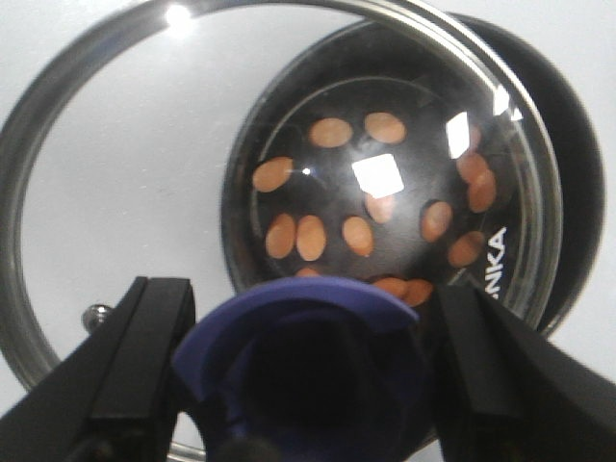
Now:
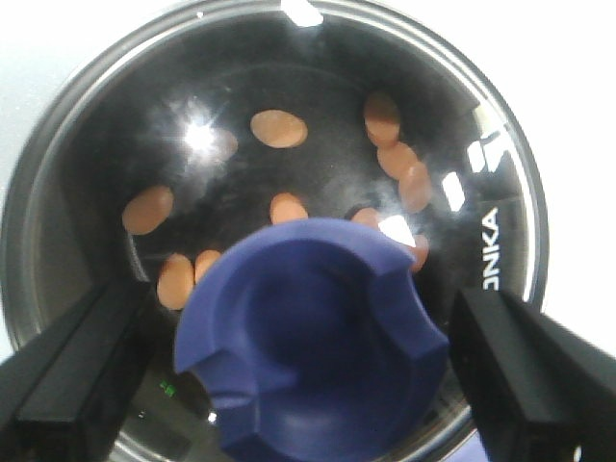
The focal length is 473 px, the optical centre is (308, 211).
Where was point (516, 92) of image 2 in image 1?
hidden
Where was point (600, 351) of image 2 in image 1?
on the gripper
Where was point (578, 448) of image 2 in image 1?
on the gripper
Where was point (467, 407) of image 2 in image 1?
hidden
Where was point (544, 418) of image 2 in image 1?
on the gripper
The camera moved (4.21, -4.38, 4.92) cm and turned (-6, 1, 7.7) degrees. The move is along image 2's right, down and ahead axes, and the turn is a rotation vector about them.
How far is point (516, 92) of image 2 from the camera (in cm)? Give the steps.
Match in image 1: hidden, so can't triangulate
Depth ~ 23.5 cm
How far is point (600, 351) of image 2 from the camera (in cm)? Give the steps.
Match in image 1: it moves with the camera, so can't triangulate
Depth ~ 7.7 cm
